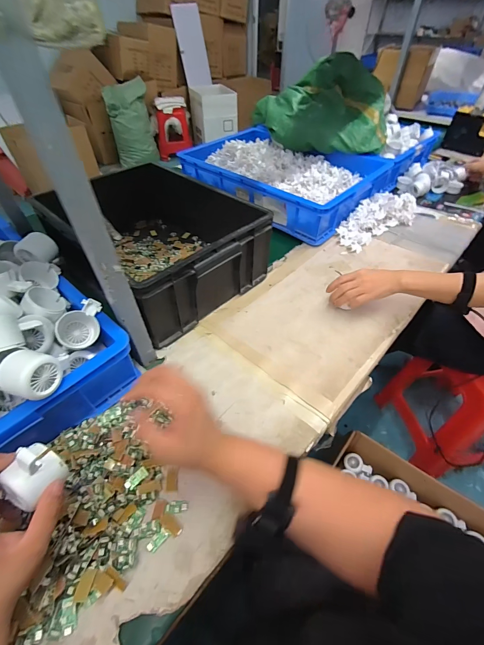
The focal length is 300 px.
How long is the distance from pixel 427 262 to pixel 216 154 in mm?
770

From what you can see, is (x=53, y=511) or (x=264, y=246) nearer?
(x=53, y=511)

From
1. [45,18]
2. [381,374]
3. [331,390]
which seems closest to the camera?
[45,18]

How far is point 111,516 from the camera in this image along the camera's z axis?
0.395m

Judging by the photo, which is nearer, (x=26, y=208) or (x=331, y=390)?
(x=331, y=390)

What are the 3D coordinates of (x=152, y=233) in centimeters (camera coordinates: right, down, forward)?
(-26.1, -26.1, 88.7)

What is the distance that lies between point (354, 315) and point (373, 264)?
0.221m

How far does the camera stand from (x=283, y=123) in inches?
40.52

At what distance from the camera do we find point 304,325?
651 millimetres

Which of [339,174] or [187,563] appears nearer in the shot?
[187,563]

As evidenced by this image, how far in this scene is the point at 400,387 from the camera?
1143mm

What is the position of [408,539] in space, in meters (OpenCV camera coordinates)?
(0.184, 0.240, 0.335)

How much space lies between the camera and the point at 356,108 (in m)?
1.023

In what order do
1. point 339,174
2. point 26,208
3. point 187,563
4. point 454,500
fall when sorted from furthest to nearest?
point 339,174 → point 454,500 → point 26,208 → point 187,563

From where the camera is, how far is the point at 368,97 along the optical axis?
1.032m

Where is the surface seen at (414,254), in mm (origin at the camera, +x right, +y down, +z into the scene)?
(478, -190, 842)

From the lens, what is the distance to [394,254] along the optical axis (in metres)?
0.839

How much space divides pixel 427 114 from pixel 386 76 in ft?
1.058

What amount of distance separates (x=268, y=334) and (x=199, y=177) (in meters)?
0.666

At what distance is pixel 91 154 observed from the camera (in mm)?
2175

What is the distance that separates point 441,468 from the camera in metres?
1.111

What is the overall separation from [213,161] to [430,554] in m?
1.128
